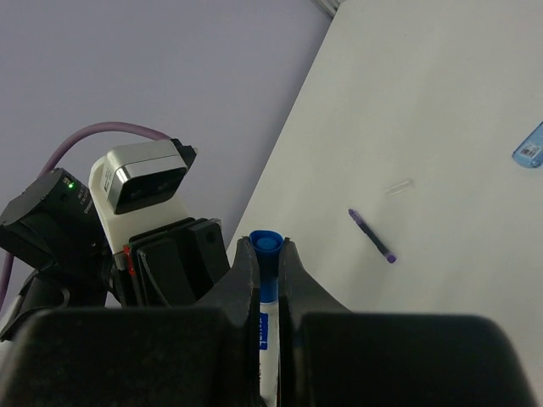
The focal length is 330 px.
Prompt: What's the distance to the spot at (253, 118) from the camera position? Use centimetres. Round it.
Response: About 76 cm

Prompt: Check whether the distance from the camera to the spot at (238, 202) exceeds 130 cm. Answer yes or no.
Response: No

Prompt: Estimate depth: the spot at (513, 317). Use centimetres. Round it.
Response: About 29 cm

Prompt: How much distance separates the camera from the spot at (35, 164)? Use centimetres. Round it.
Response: About 55 cm

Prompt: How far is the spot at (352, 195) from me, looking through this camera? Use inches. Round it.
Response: About 20 in

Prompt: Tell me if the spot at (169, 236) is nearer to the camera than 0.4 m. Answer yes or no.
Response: Yes

